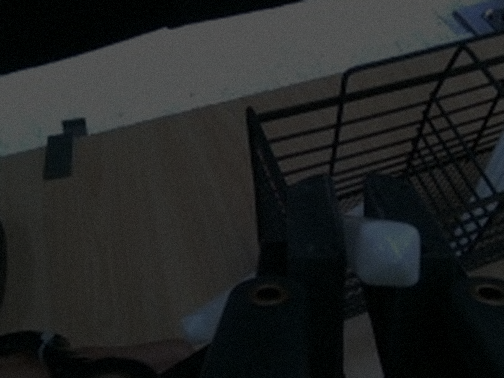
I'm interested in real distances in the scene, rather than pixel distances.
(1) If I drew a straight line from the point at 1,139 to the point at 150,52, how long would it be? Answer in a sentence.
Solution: distance from the point at 1,139 to the point at 150,52 is roughly 0.45 metres
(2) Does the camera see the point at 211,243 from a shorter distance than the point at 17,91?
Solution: Yep
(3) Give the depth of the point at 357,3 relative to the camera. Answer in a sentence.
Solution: As far as I can tell, the point at 357,3 is 1.50 metres from the camera.
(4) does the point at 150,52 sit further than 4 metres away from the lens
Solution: Nope
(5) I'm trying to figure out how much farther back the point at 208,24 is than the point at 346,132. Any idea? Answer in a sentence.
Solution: The depth of the point at 208,24 minus the depth of the point at 346,132 comes out to 1.06 metres.
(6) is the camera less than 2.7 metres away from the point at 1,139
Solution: Yep
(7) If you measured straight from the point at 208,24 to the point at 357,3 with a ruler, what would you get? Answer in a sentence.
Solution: A string stretched from the point at 208,24 to the point at 357,3 would measure 0.47 metres.
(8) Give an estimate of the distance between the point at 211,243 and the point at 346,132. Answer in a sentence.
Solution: The distance separating the point at 211,243 and the point at 346,132 is roughly 0.15 metres.
